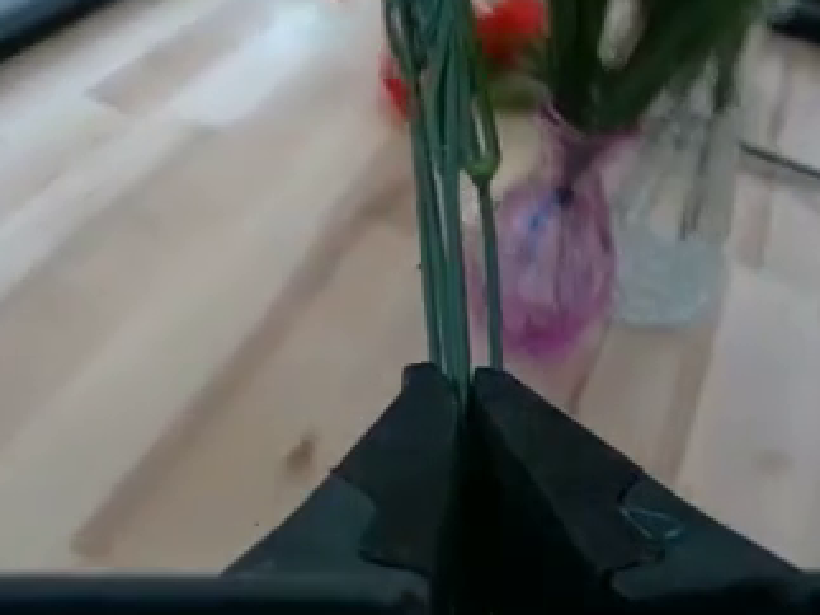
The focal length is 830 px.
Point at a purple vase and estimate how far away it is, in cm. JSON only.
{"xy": [552, 214], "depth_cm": 30.1}
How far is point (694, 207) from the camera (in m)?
0.332
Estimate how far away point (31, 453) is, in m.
0.289
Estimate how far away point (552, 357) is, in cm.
34.4
